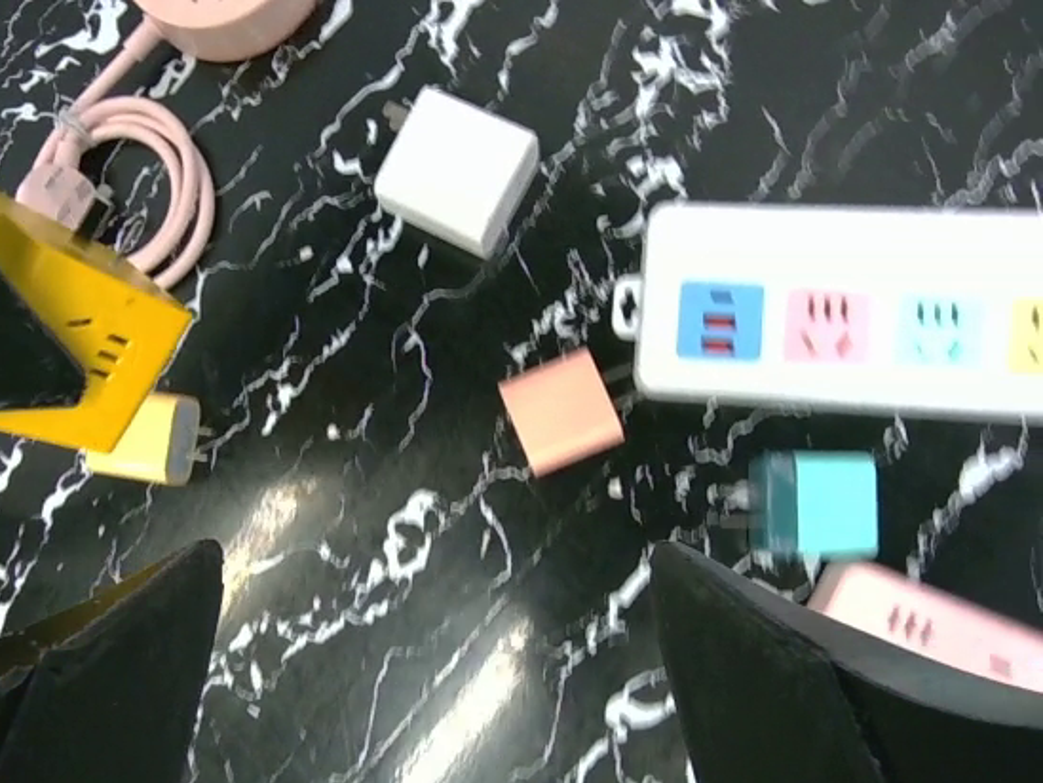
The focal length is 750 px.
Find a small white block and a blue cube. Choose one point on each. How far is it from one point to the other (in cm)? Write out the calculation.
Small white block: at (458, 170), depth ≈ 32.5 cm
Blue cube: at (812, 498), depth ≈ 30.1 cm
Offset across the image ≈ 20.2 cm
Depth offset = 32.5 - 30.1 = 2.4 cm
Distance = sqrt(offset across the image^2 + depth offset^2) = sqrt(20.2^2 + 2.4^2) = 20.3 cm
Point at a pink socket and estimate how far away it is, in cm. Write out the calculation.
Location: (825, 322)
Edges: (785, 325), (869, 325)
Apparent size = 869 - 785 = 84 px
True size ≈ 3.3 cm
Depth = focal length * true size / apparent size = 750 * 3.3 / 84 = 29.5 cm
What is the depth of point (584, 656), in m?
0.339
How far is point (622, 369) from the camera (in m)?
0.342
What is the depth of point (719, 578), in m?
0.120
